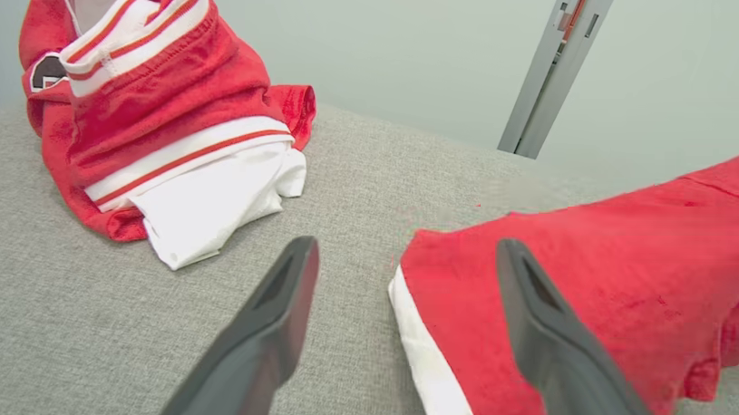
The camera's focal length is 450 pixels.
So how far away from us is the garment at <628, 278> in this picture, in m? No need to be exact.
Depth: 0.18 metres.
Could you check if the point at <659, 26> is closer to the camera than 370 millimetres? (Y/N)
N.
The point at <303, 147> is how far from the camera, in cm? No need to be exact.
I'd estimate 37 centimetres.
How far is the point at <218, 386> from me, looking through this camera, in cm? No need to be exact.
It's roughly 7 centimetres from the lens.
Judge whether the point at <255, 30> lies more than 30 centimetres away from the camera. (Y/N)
Y.
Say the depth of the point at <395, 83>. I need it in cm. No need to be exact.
76 centimetres.
